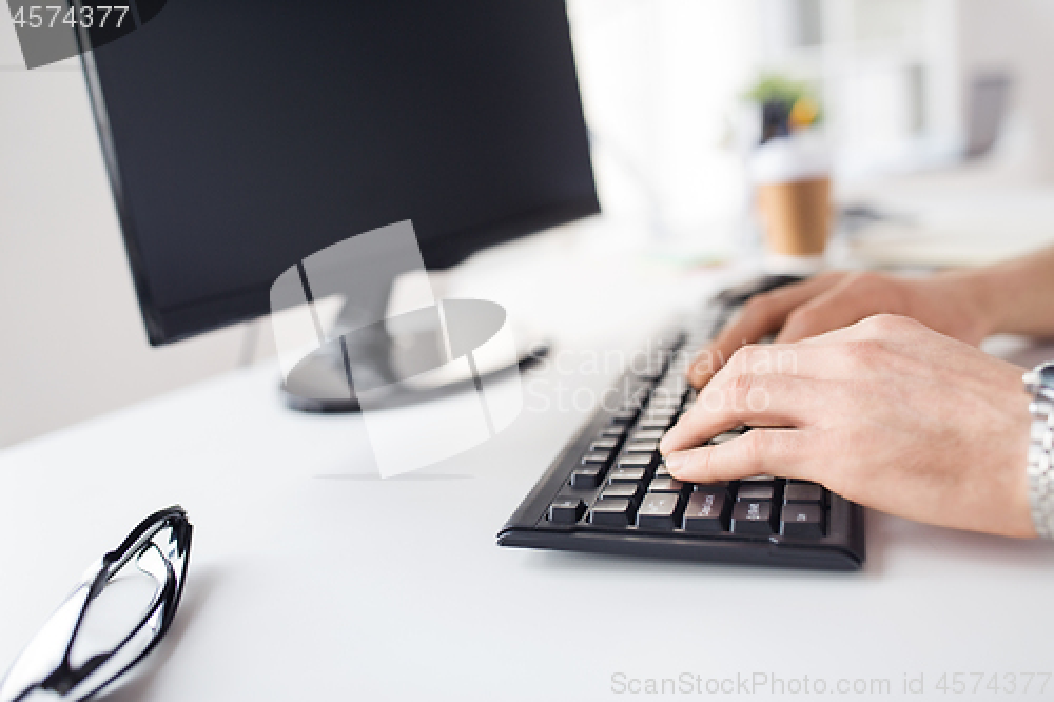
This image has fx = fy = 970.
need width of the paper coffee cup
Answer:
about 7.3 cm
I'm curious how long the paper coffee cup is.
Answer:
about 13.8 cm
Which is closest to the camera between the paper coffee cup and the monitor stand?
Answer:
the monitor stand
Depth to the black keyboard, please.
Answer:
about 45.8 cm
